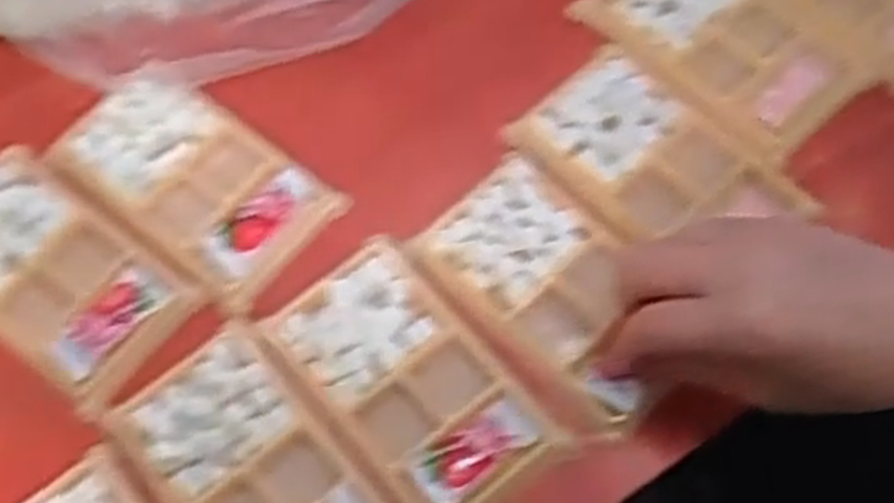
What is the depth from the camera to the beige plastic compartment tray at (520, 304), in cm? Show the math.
Edge pixels: (446, 211), (645, 409)
Actual size across the view ≈ 13.1 cm
Size in pixels = √((645 - 446)² + (409 - 211)²) = 281 px
Focal length ≈ 1070 px
Distance = focal length · actual size / size in pixels = 1070 · 13.1 / 281 = 49.9 cm
